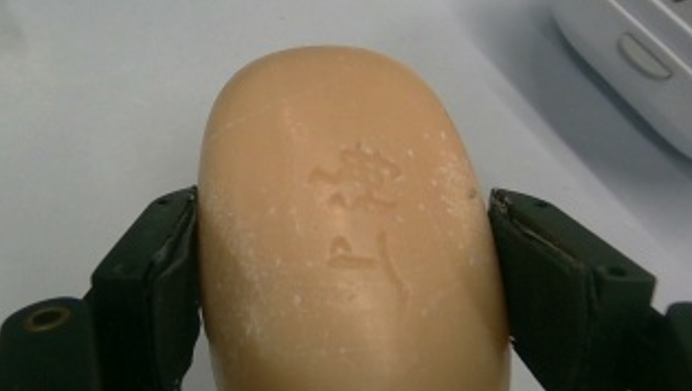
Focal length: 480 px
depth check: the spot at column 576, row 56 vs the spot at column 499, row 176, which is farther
The spot at column 576, row 56.
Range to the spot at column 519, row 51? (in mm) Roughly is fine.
About 218 millimeters.
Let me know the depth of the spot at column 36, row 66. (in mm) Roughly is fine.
About 184 millimeters.
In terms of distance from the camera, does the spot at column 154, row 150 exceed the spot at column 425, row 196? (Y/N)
Y.
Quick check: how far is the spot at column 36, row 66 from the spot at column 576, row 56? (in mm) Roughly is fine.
About 231 millimeters.
